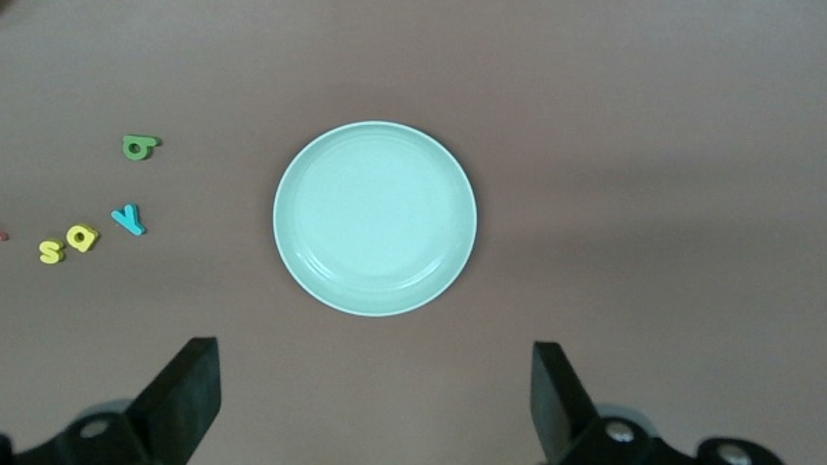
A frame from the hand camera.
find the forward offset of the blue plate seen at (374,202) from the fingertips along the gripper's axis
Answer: 0.372m
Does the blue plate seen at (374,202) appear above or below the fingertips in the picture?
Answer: above
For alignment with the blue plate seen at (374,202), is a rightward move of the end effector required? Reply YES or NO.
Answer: NO
